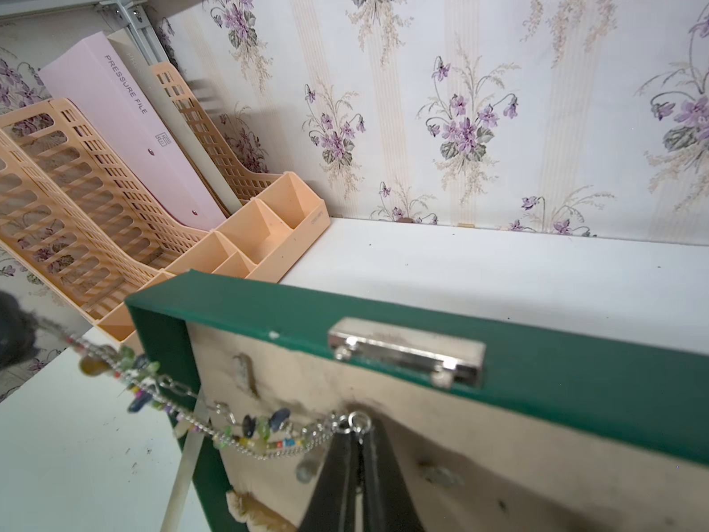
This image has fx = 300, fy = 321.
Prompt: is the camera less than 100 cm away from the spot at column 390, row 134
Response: yes

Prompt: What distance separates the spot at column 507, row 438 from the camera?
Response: 7.5 cm

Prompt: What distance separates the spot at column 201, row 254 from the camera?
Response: 39.3 cm

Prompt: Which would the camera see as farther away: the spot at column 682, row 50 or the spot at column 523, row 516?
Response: the spot at column 682, row 50

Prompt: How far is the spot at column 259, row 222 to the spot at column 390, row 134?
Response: 23.3 cm

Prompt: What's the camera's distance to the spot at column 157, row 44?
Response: 52.4 cm

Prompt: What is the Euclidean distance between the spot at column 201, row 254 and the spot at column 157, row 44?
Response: 40.1 cm

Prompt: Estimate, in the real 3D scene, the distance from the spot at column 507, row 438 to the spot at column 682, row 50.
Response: 39.5 cm

